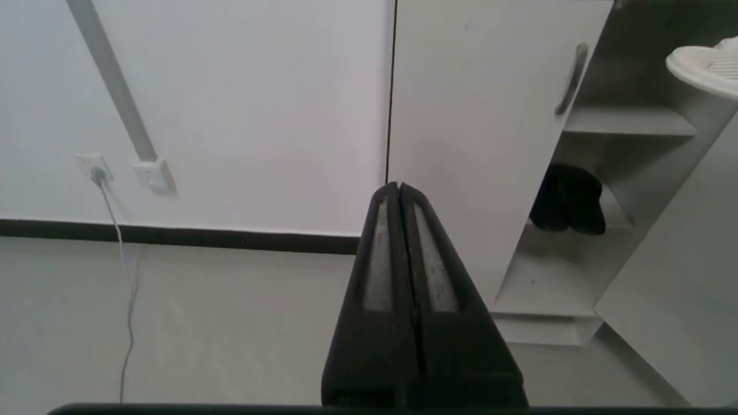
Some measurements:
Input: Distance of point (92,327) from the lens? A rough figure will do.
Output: 83 cm
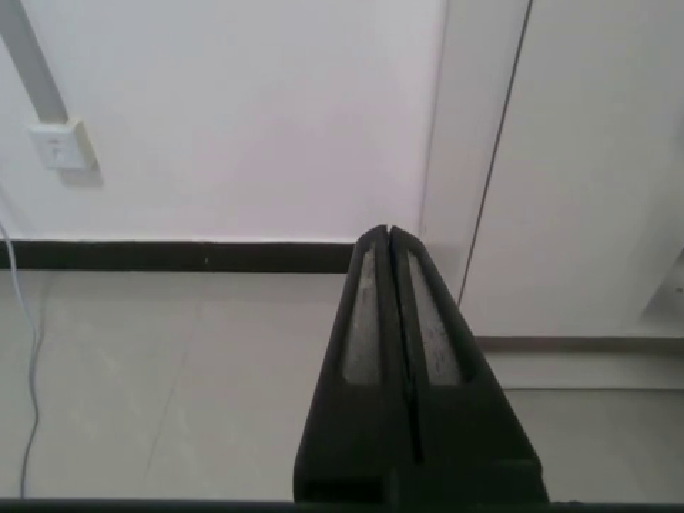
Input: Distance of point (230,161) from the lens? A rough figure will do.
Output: 66 cm
